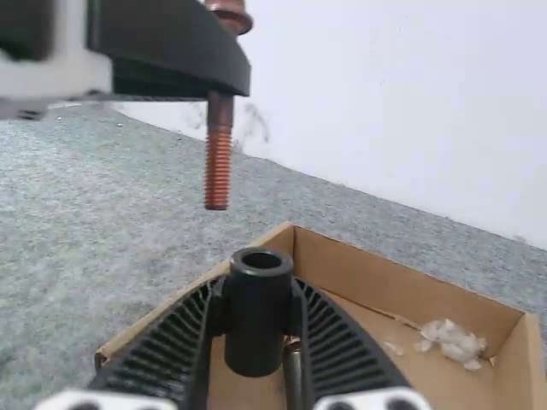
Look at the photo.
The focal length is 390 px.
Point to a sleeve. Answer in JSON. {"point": [256, 308]}
